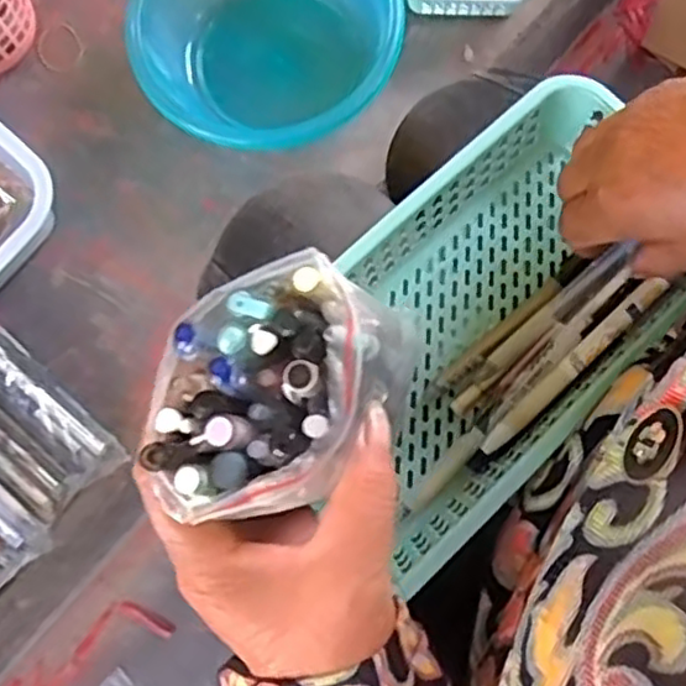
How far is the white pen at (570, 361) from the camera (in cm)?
36.7
